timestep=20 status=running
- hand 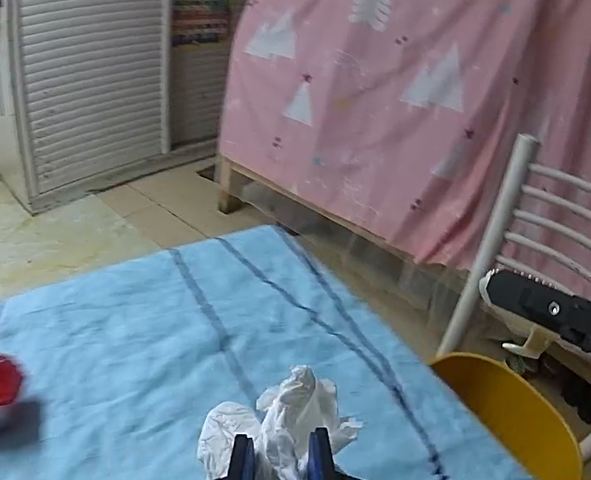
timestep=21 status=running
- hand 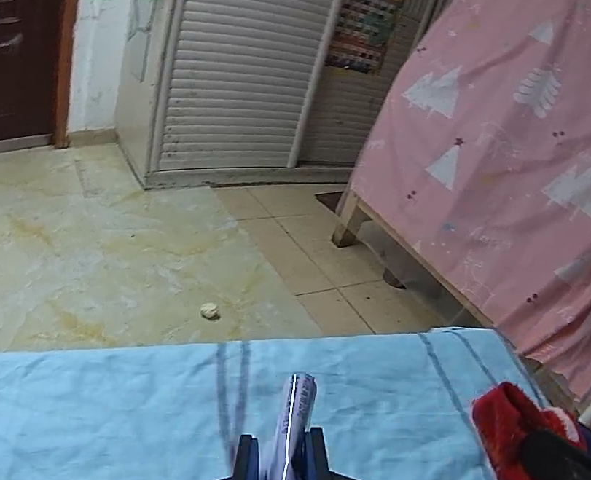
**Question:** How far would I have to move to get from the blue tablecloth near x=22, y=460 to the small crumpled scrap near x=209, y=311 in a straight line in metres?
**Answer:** 1.230 metres.

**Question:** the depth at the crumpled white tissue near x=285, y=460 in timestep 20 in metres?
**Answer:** 0.109 metres.

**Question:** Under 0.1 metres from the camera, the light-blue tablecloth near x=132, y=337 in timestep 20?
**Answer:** Nope.

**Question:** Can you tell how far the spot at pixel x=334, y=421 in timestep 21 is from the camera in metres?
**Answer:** 0.253 metres.

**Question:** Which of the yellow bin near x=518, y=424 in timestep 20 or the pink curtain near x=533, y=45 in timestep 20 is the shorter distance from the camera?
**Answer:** The yellow bin.

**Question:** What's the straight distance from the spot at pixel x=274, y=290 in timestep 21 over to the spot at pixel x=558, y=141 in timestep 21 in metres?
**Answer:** 1.086 metres.

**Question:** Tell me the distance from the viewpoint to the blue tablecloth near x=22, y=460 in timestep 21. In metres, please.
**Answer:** 0.174 metres.

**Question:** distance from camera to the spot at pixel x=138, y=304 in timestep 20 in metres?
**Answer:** 0.292 metres.

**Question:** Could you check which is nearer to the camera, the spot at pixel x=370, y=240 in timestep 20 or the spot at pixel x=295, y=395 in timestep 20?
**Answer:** The spot at pixel x=295, y=395 in timestep 20.

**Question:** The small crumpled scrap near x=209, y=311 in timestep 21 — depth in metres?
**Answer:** 1.392 metres.

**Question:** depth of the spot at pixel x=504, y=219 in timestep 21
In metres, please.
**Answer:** 1.316 metres.

